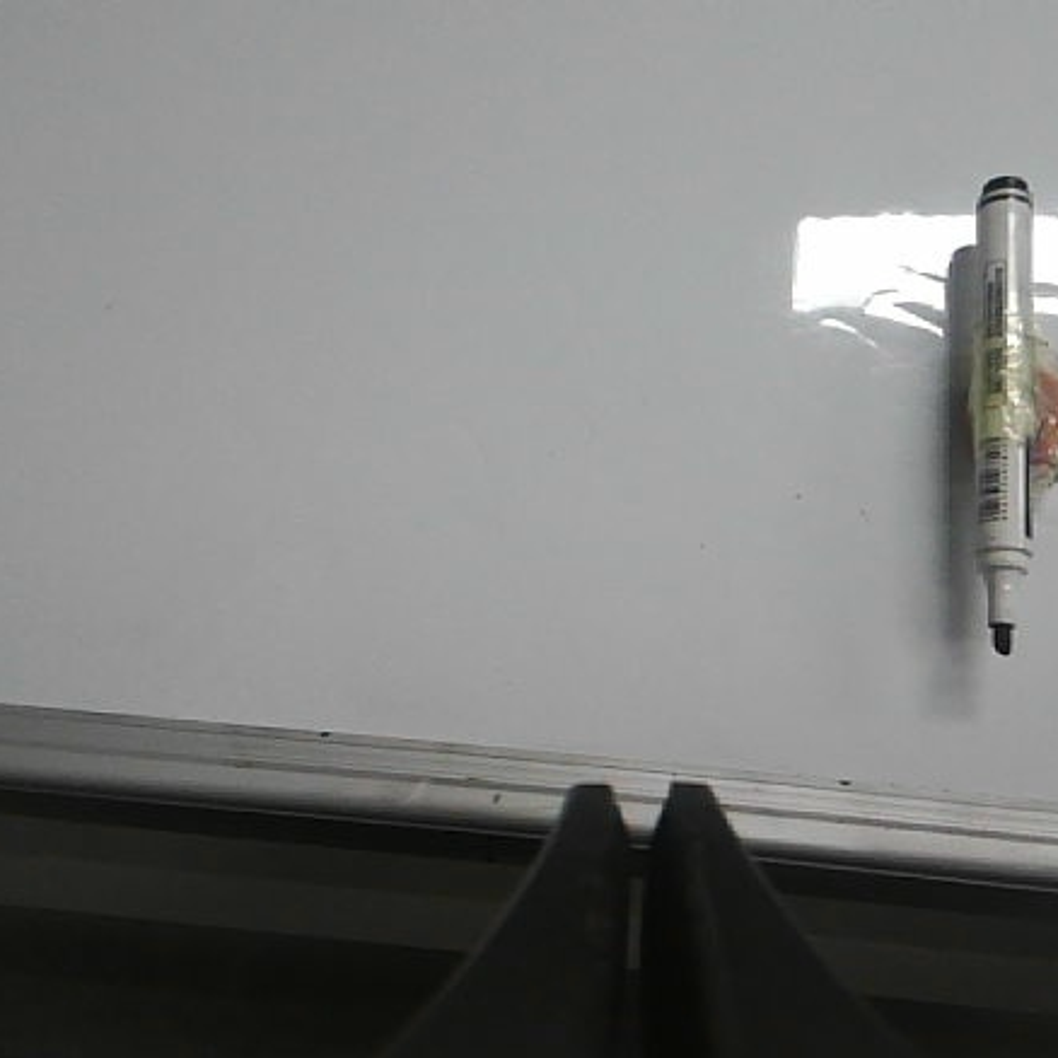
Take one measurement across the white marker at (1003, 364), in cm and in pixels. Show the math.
Real size ≈ 13.5 cm
Edges: (1003, 177), (1003, 653)
Apparent size = 653 - 177 = 476 px
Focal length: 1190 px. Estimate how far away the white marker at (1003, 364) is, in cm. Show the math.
Distance from the camera = focal length * real size / apparent size = 1190 * 13.5 / 476 = 33.8 cm
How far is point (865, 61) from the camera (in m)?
0.379
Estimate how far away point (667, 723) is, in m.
0.316
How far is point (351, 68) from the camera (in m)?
0.378
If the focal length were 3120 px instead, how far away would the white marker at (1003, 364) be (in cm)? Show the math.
Distance from the camera = focal length * real size / apparent size = 3120 * 13.5 / 476 = 88.5 cm
